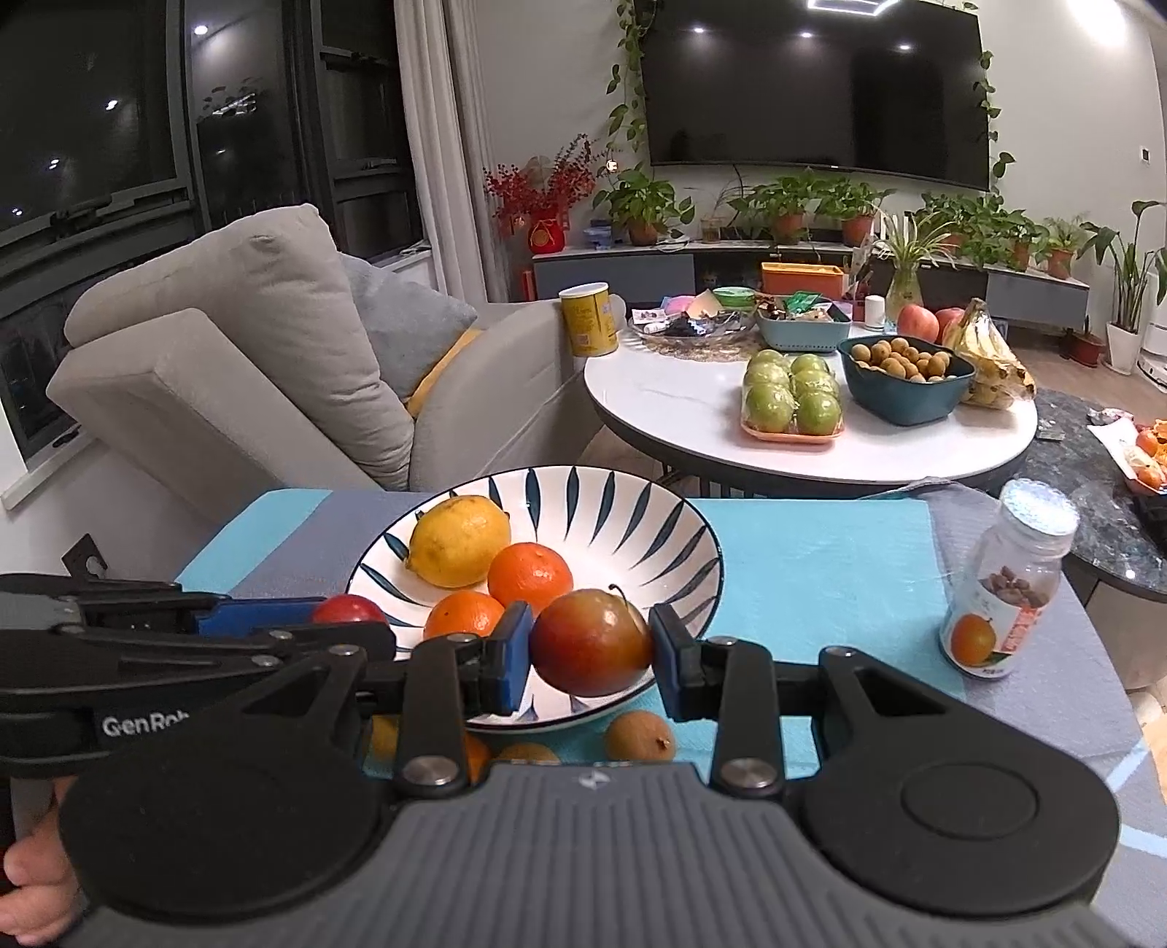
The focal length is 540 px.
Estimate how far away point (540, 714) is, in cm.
19.6
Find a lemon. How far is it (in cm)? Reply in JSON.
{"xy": [459, 539], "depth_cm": 26.5}
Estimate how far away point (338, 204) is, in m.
1.640
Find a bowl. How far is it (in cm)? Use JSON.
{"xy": [656, 526], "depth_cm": 29.3}
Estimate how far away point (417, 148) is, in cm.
184.0
